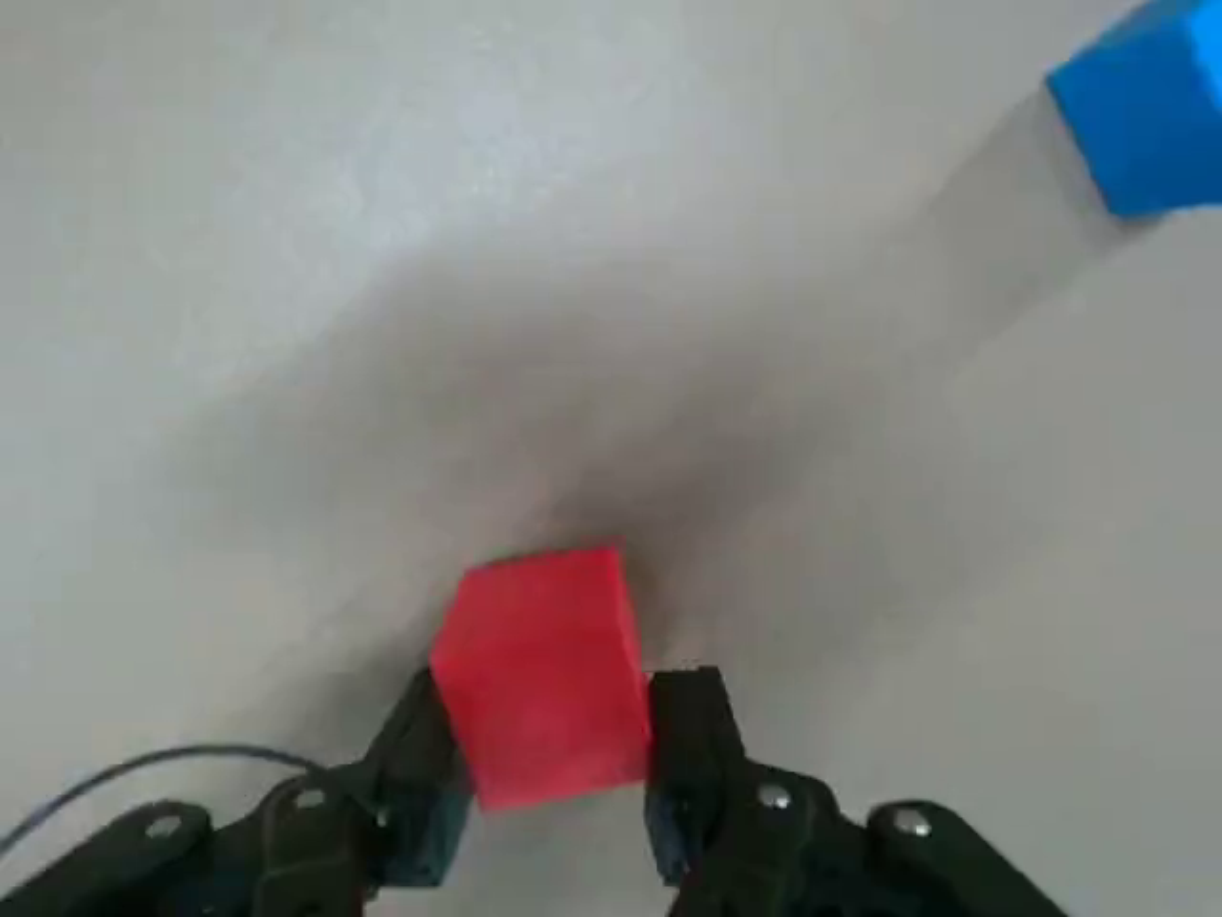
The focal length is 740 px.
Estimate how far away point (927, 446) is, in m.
0.172
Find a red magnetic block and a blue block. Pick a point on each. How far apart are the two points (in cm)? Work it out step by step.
Red magnetic block: pixel (537, 650), depth ~ 11.9 cm
Blue block: pixel (1138, 96), depth ~ 13.8 cm
Difference in the image plane ~ 14.9 cm
Depth difference = 13.8 - 11.9 = 1.9 cm
Distance = sqrt(difference in the image plane**2 + depth difference**2) = sqrt(14.9**2 + 1.9**2) = 15.0 cm
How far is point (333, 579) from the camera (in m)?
0.165
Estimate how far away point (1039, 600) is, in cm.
18.4
